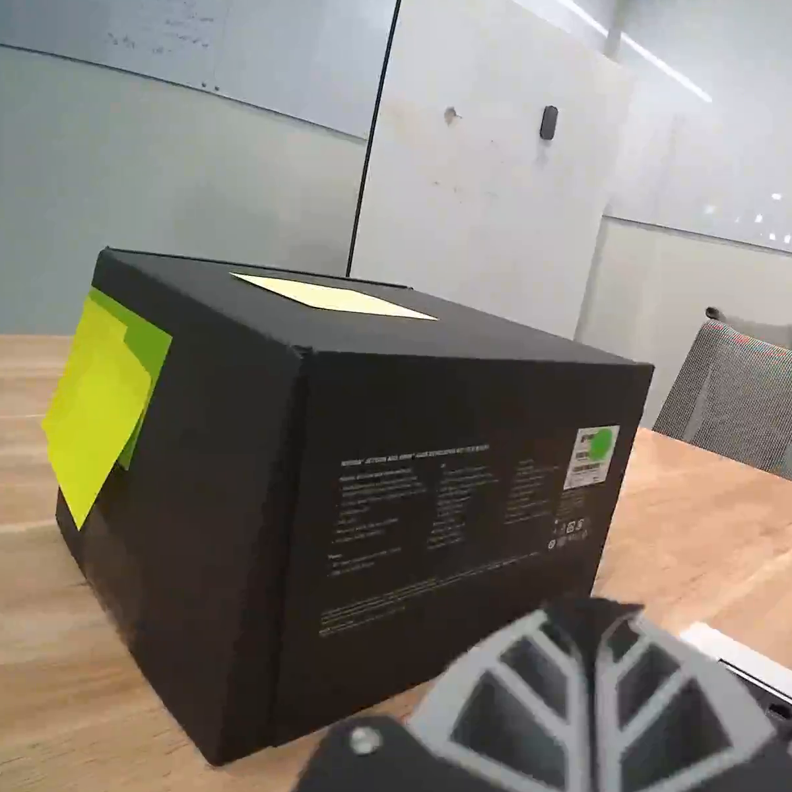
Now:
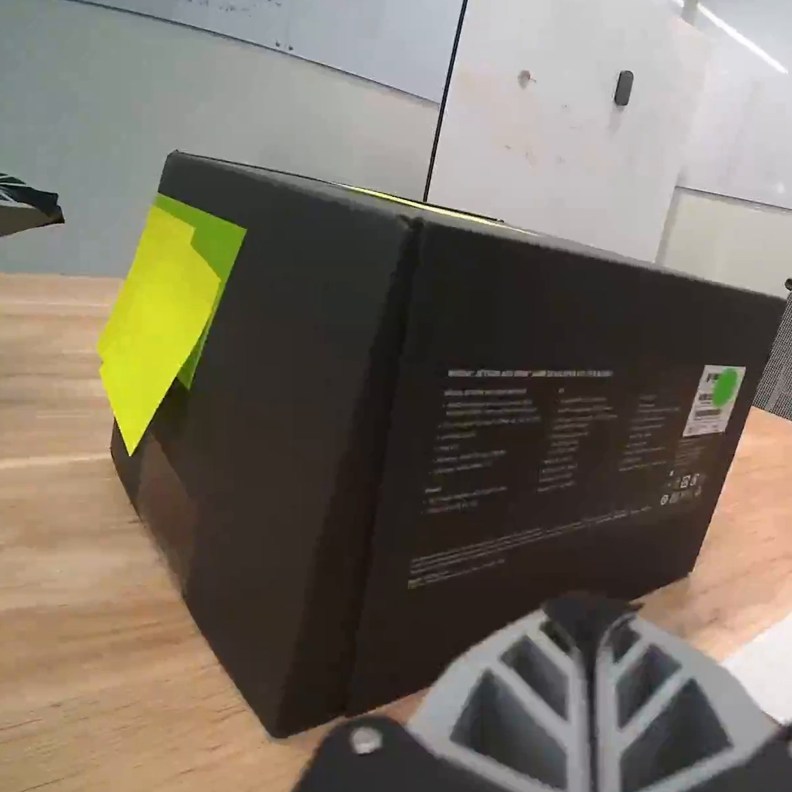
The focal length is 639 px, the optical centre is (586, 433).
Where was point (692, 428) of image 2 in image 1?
[572, 482]
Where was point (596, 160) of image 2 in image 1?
[524, 193]
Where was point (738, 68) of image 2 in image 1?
[660, 101]
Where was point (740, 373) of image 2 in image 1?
[614, 431]
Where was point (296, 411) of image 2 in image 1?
[219, 497]
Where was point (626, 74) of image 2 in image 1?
[551, 109]
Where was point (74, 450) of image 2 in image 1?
[27, 517]
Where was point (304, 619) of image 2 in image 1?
[233, 667]
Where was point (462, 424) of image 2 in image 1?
[357, 501]
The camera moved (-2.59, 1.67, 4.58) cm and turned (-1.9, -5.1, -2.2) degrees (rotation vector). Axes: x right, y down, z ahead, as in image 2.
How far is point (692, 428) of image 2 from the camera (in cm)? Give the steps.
Same point in image 1: (572, 482)
Lens distortion: small
With the camera's turn undone = (572, 482) rotated by (1.9, 5.1, 2.2) degrees = (627, 461)
Shift in x = 627 - 692 = -65 px
Pixels from centre = 627 - 586 = 41 px
Depth = (focal length × move right - pixels from centre × move ahead) / shift = (639 × (-2.59) - 41 × 4.58) / (-65) = (-1655.01 - 187.78) / (-65) = -1842.79 / (-65) = 28.4 cm
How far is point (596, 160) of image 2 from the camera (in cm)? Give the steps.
Same point in image 1: (524, 193)
Lens distortion: small
With the camera's turn undone = (524, 193) rotated by (1.9, 5.1, 2.2) degrees = (590, 168)
Shift in y = 168 - 160 = 8 px, too small to triangulate
Depth ≈ 240.2 cm
